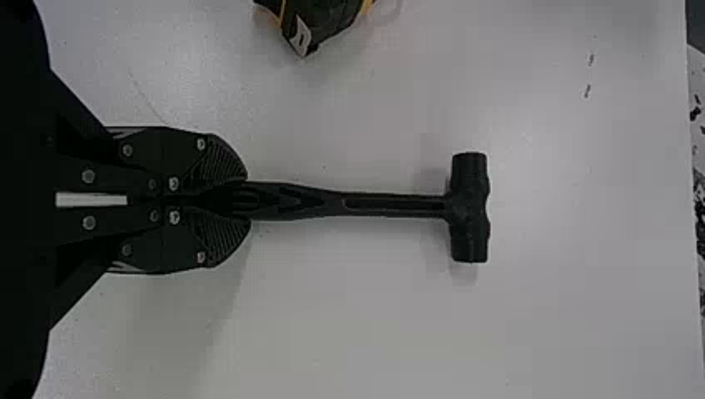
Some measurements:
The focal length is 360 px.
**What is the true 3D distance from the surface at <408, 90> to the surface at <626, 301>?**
A straight line from the surface at <408, 90> to the surface at <626, 301> would be 9.0 inches long.

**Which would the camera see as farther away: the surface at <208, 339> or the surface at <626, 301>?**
Looking at the surface at <208, 339> and the surface at <626, 301>, the one further back is the surface at <626, 301>.

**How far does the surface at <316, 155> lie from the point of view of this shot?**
Measured from the camera, the surface at <316, 155> is 8.6 inches away.

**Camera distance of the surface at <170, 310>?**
Seen from the camera, the surface at <170, 310> lies at a depth of 6.9 inches.

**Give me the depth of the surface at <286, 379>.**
The range from the camera to the surface at <286, 379> is 7.3 inches.

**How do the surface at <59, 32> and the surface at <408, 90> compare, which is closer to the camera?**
Between the surface at <59, 32> and the surface at <408, 90>, the one more in the foreground is the surface at <59, 32>.

